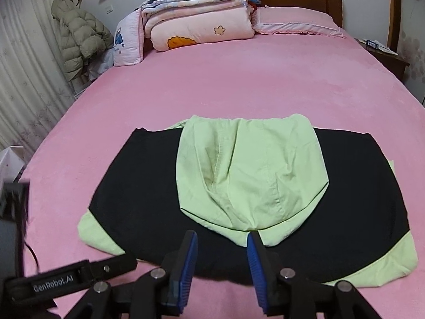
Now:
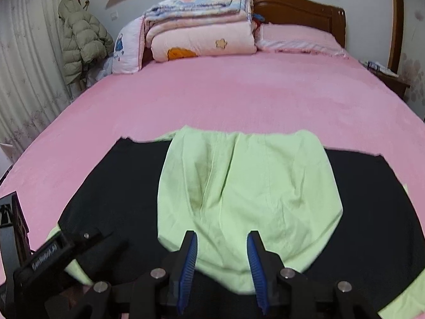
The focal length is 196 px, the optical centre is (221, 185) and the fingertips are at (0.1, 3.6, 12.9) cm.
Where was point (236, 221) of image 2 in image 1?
[241, 192]
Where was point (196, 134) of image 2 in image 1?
[204, 122]
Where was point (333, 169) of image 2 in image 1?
[321, 147]
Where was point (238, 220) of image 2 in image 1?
[243, 191]
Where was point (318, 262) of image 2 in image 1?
[306, 224]
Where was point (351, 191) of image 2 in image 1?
[338, 166]
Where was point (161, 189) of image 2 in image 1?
[178, 171]
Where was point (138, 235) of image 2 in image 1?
[163, 210]
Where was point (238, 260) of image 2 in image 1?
[243, 221]
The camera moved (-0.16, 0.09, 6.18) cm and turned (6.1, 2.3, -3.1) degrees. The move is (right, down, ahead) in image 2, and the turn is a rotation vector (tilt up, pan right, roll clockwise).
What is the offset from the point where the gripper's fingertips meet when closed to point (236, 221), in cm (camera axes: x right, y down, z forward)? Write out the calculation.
Match in image 1: (241, 192)
Lens distortion: small
Without the rotation = (241, 192) rotated by (-6.1, -2.3, 3.1) degrees = (232, 214)
Shift in y = 214 - 221 = -7 px, too small to triangulate
Depth ≈ 22.7 cm
Right of the camera = (x - centre x) · depth / focal length = (236 - 221) · 22.7 / 196 = 1.7 cm
Down from the camera = (y - centre y) · depth / focal length = (221 - 185) · 22.7 / 196 = 4.2 cm
From the fingertips = (right, down, depth) - fingertips = (1.7, 4.2, 22.7) - (0.1, 3.6, 12.9) = (1.6, 0.6, 9.8) cm
Between the fingers? no
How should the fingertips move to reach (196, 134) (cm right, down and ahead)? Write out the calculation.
Match in image 1: (204, 122)
Lens distortion: small
Without the rotation = (204, 122) rotated by (-6.1, -2.3, 3.1) degrees = (199, 143)
Shift in y = 143 - 134 = 9 px, too small to triangulate
Depth ≈ 33.3 cm
Right of the camera ≈ -4.3 cm
Down from the camera ≈ -9.1 cm
From the fingertips = (right, down, depth) - fingertips = (-4.3, -9.1, 33.3) - (0.1, 3.6, 12.9) = (-4.4, -12.7, 20.4) cm
Between the fingers? no
